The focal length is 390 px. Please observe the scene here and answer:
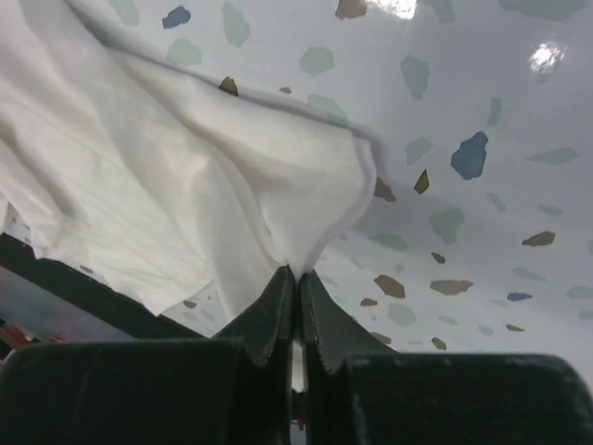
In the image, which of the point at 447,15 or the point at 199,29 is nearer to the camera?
the point at 447,15

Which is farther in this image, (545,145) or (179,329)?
(179,329)

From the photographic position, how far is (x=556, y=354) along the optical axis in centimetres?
21.2

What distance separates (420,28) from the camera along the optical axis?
123mm

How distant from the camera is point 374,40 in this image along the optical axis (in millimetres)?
132

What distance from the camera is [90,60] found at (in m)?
0.193

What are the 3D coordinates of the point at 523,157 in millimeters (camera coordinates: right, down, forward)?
(82, -23, 139)

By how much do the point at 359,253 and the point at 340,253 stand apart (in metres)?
0.012

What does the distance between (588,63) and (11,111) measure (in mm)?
312

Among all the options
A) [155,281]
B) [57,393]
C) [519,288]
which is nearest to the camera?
[57,393]

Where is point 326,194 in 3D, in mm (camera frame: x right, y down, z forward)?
(14, -13, 182)

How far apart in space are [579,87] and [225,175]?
0.482 feet

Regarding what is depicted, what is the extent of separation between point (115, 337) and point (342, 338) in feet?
1.877

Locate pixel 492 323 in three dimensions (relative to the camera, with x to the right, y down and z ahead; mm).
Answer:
(108, 56, 210)

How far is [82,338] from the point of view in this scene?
0.659 meters

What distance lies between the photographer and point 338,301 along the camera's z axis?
0.259m

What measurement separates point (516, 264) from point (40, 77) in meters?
0.263

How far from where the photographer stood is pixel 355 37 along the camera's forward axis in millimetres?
134

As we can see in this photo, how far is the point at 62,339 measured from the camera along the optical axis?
2.448 feet

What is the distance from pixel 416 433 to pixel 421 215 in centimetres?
15.7

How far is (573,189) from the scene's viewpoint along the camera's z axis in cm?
13.9

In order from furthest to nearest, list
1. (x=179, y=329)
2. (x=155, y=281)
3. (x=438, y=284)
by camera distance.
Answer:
(x=179, y=329) → (x=155, y=281) → (x=438, y=284)

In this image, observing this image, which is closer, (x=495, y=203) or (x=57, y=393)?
(x=57, y=393)
